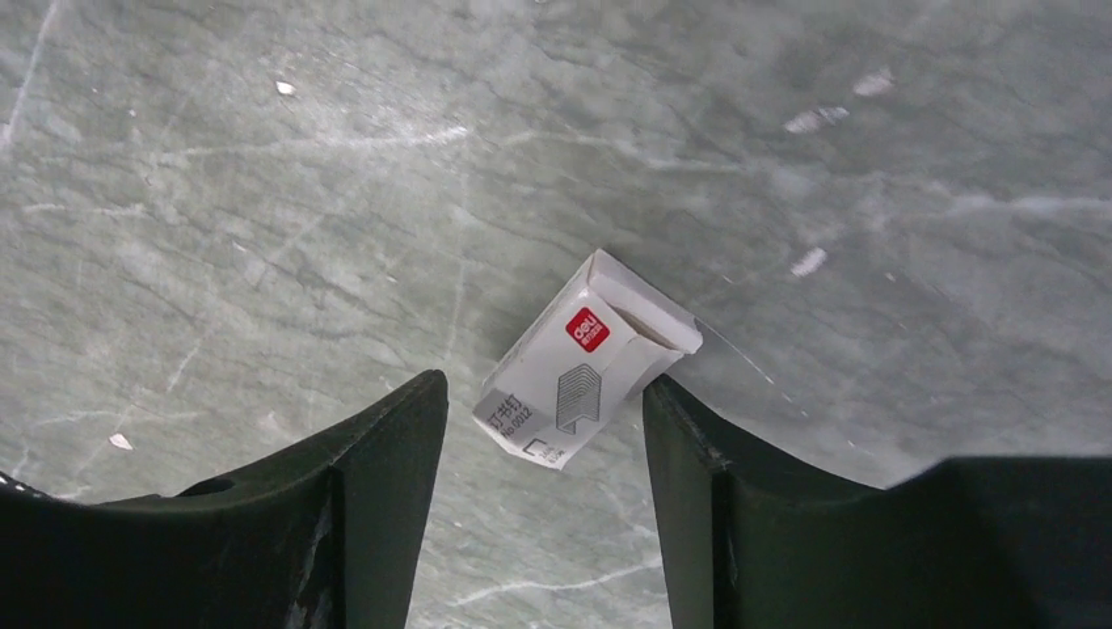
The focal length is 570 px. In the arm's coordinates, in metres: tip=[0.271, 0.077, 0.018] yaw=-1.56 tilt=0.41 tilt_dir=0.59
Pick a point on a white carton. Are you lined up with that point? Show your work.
White carton: pixel (611, 333)
Going straight down, the gripper lands at: (544, 383)
Offset right in the image ≈ 0.018 m
Offset up in the image ≈ 0.023 m
Image right, in the arm's axes = (cos(yaw), sin(yaw)) = (cos(-1.56), sin(-1.56)) = (0.011, -1.000)
Image up, in the arm's axes = (-sin(yaw), cos(yaw)) = (1.000, 0.011)
Move = offset right × image right + offset up × image up = 0.018 × (0.011, -1.000) + 0.023 × (1.000, 0.011) = (0.023, -0.018) m
New position = tip + move = (0.271, 0.077) + (0.023, -0.018) = (0.294, 0.059) m
Distance to move = √(0.023² + (-0.018)²) = 0.029 m
Lined up (within 0.02 m)? 0.029 ≥ 0.02, so no
